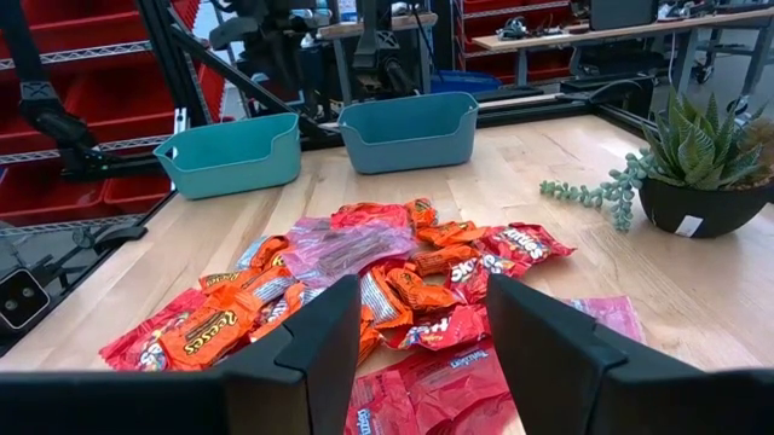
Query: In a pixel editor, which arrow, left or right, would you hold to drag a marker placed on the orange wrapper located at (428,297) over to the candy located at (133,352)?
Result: left
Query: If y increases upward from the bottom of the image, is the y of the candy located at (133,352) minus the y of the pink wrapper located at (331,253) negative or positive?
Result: negative
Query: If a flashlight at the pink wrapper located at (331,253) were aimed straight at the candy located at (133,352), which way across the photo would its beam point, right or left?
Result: left
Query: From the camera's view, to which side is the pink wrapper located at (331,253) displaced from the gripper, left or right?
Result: left
